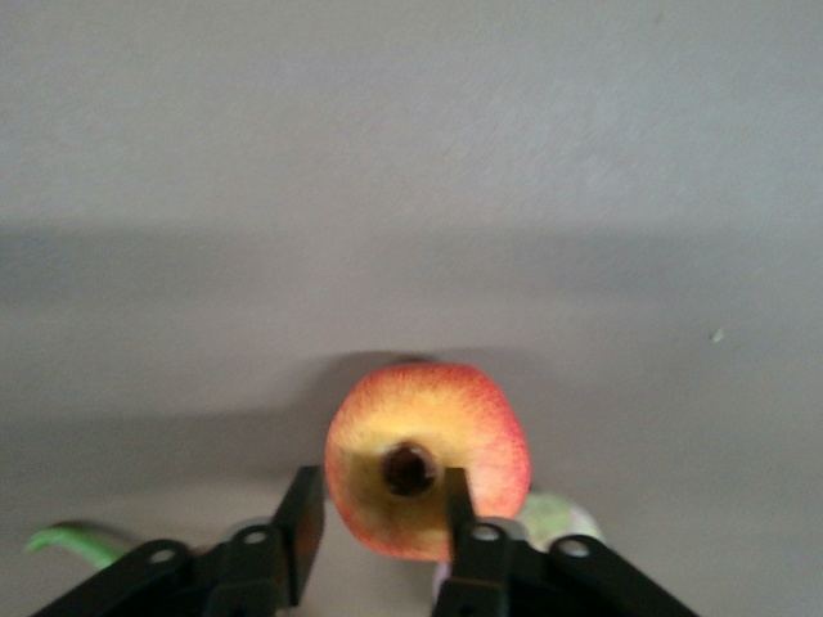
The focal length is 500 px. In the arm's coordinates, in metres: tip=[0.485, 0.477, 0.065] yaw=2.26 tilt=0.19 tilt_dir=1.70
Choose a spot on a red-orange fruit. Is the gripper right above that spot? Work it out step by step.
Red-orange fruit: pixel (426, 458)
Going straight down, the gripper lands at: (381, 491)
Gap right in the image: about 0.015 m
Gap up in the image: about 0.011 m
Image right, in the arm's axes = (cos(yaw), sin(yaw)) = (cos(2.26), sin(2.26)) = (-0.636, 0.772)
Image up, in the arm's axes = (-sin(yaw), cos(yaw)) = (-0.772, -0.636)
Move = gap right * image right + gap up * image up = 0.015 * (-0.636, 0.772) + 0.011 * (-0.772, -0.636) = (-0.018, 0.005) m
Goal = tip + move = (0.485, 0.477) + (-0.018, 0.005) = (0.467, 0.482) m
Distance to move = sqrt((-0.018)^2 + 0.005^2) = 0.019 m
Lined up (within 0.02 m)? 0.019 < 0.02, so yes
